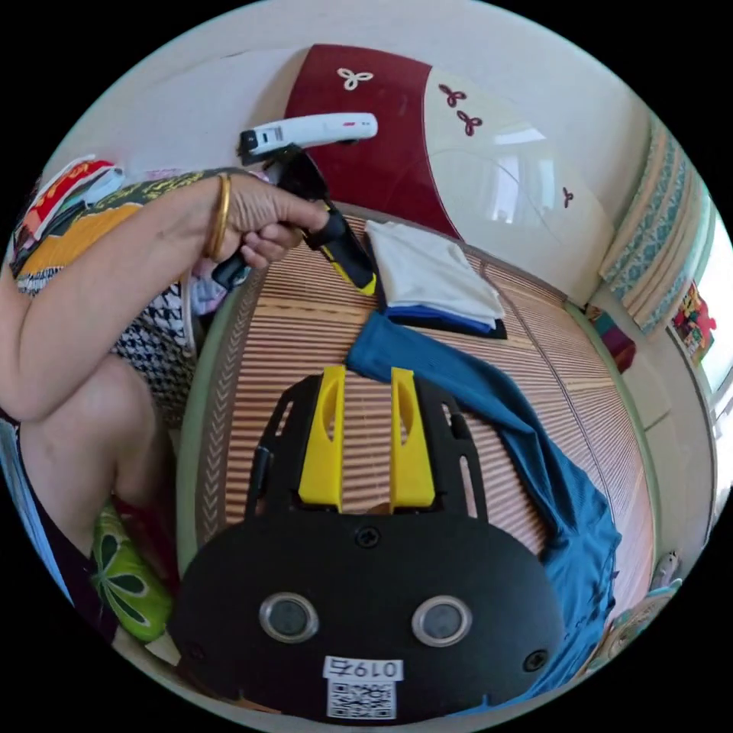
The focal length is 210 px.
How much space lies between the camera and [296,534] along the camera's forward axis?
0.04 metres

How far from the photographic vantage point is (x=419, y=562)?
0.04 metres
